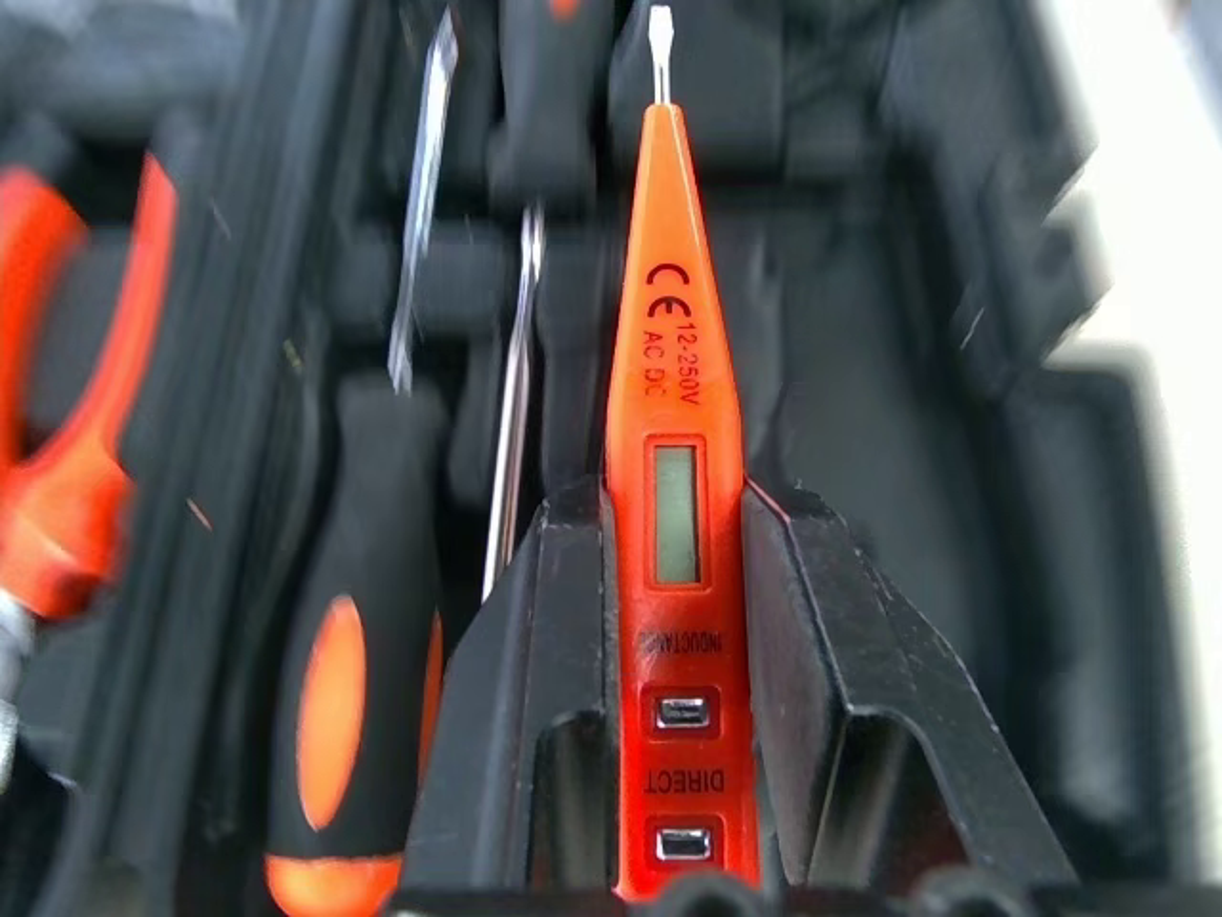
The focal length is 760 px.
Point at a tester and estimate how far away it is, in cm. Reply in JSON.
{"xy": [669, 501], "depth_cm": 9.2}
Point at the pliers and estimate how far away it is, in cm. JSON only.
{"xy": [75, 478], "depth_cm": 12.7}
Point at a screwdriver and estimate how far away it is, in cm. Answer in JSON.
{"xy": [344, 707], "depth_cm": 11.2}
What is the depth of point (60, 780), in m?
0.11
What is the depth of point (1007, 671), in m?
0.12
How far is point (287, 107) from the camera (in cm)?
15.2
